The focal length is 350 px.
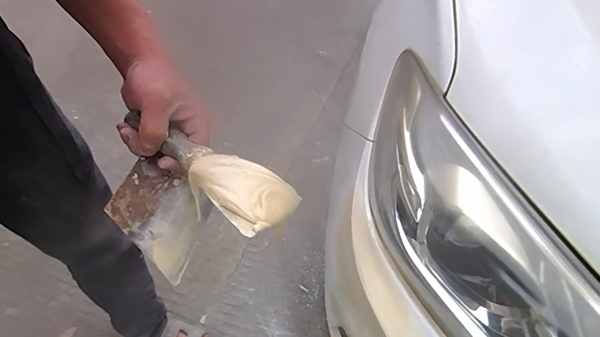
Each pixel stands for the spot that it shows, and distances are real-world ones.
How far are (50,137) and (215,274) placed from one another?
664mm

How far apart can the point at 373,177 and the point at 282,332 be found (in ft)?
2.13

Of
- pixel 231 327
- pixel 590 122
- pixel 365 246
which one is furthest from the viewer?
pixel 231 327

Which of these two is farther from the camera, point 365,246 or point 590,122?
point 590,122

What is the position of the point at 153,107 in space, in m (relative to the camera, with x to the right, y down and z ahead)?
(-0.133, -0.055, 0.323)

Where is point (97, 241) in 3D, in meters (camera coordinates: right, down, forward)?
(-0.357, 0.129, 0.627)

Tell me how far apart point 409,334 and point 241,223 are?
237mm

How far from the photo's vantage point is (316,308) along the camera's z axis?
99.4 centimetres

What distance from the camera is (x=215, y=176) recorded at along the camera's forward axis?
1.007 ft

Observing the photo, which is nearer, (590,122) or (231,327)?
(590,122)

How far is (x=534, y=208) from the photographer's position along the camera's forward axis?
11.77 inches

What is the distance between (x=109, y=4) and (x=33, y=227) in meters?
0.43

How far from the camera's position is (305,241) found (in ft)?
3.82

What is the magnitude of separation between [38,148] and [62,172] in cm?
5.2

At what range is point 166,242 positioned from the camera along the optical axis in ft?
1.08

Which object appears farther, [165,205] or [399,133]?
[399,133]

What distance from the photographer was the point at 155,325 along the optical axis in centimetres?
83.7

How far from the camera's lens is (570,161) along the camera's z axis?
2.455 ft

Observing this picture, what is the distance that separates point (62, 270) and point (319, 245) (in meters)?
0.78

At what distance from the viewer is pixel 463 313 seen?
36.4 cm

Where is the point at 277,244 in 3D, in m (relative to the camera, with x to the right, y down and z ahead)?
(-0.073, 0.245, 1.144)

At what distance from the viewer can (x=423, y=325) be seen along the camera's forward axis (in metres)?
0.38

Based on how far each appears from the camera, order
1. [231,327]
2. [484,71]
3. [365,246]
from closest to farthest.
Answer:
[365,246]
[484,71]
[231,327]
